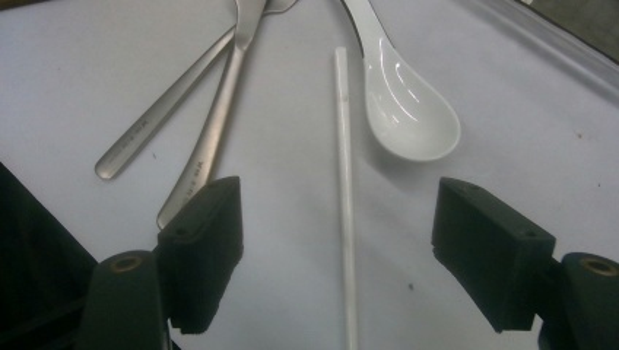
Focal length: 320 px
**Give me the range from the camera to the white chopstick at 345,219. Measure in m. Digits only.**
0.164

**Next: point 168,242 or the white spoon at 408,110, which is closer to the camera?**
point 168,242

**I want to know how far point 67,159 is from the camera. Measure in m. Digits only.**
0.171

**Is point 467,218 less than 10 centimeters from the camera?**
yes

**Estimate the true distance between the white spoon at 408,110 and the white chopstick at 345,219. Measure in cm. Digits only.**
6.5

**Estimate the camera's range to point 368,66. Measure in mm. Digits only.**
170

